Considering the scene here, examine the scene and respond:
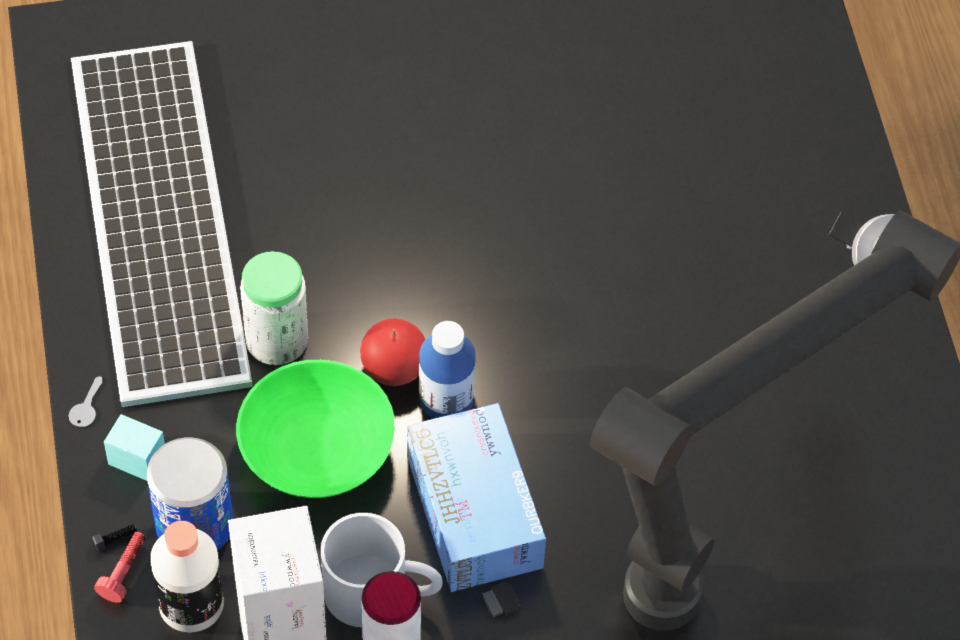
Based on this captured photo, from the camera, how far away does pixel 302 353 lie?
2655 millimetres

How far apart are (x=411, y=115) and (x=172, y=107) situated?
0.828ft

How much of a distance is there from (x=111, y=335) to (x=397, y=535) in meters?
0.39

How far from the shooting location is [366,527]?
248.4cm

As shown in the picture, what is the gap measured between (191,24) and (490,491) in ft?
2.26

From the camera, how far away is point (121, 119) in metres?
2.79

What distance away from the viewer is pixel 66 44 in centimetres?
285.8

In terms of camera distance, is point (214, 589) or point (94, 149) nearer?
point (214, 589)

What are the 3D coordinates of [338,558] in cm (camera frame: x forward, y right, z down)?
(251.6, -13.4, 22.6)

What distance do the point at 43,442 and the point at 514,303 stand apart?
94.8 cm

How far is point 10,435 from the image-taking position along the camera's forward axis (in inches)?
134.39

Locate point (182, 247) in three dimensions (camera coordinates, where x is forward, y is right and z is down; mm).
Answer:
(2704, -303, -74)

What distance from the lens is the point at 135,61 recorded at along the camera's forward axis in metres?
2.83

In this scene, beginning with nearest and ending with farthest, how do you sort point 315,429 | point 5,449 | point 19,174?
point 315,429, point 5,449, point 19,174

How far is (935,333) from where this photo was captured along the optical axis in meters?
2.69

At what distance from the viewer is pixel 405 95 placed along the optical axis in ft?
9.29

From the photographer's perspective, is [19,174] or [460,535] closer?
[460,535]
